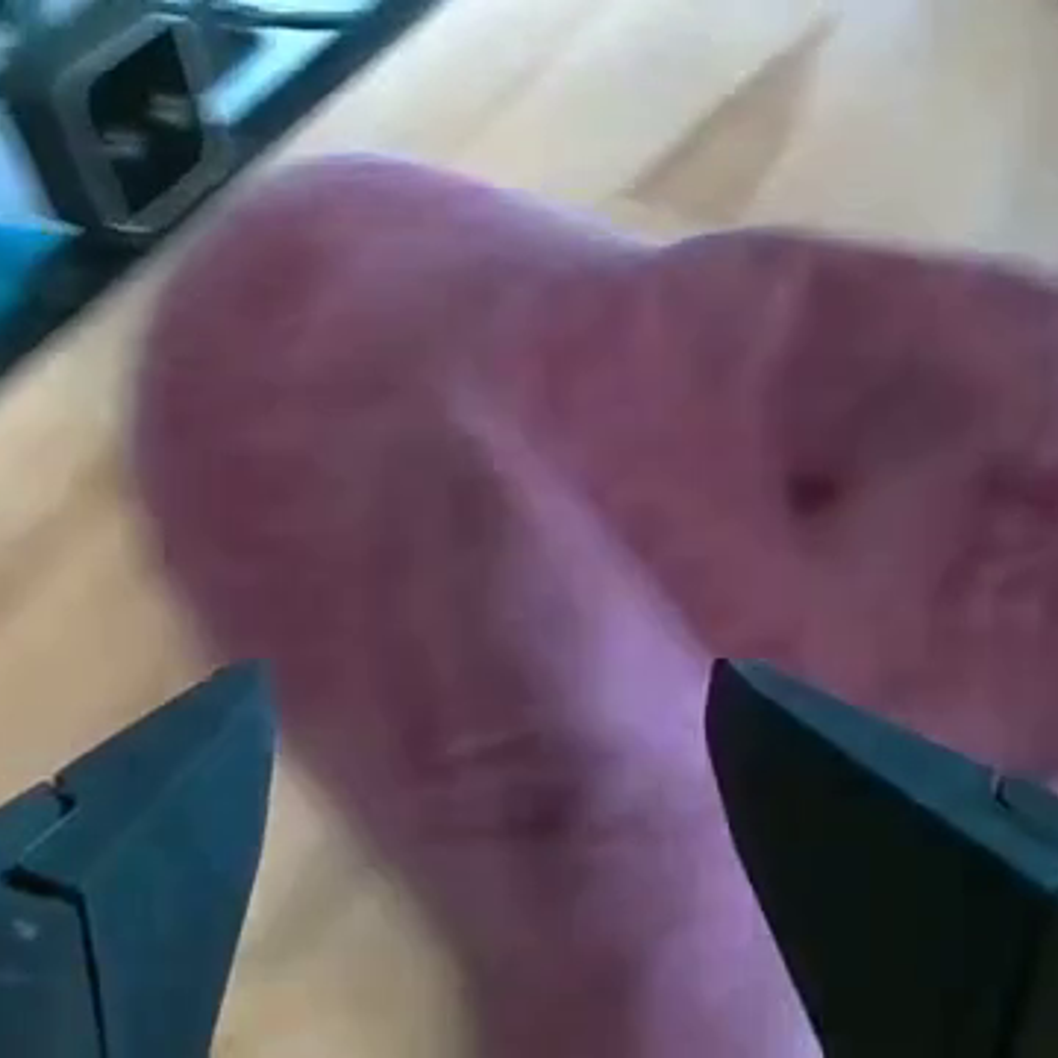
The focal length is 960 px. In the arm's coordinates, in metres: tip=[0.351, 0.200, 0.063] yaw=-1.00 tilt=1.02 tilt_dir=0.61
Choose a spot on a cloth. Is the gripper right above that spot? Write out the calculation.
Cloth: pixel (906, 454)
Where the gripper would land: (505, 871)
Error right in the picture ≈ 0.086 m
Error up in the picture ≈ 0.082 m
Picture right, in the arm's axes = (cos(yaw), sin(yaw)) = (cos(-1.00), sin(-1.00)) = (0.540, -0.841)
Picture up, in the arm's axes = (-sin(yaw), cos(yaw)) = (0.841, 0.540)
Move = error right · picture right + error up · picture up = 0.086 · (0.540, -0.841) + 0.082 · (0.841, 0.540) = (0.115, -0.028) m
Target = tip + move = (0.351, 0.200) + (0.115, -0.028) = (0.466, 0.172) m
Length of the move = √(0.115² + (-0.028)²) = 0.118 m
Lined up (within 0.02 m)? 0.118 ≥ 0.02, so no
